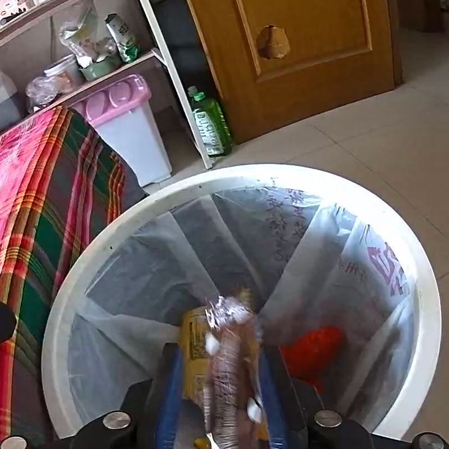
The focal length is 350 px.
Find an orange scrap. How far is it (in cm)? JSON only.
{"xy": [313, 349], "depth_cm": 27.8}
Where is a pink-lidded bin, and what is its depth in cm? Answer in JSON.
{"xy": [126, 128], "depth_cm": 96.3}
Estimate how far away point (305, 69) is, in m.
1.033
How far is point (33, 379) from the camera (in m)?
0.176
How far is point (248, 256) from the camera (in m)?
0.309
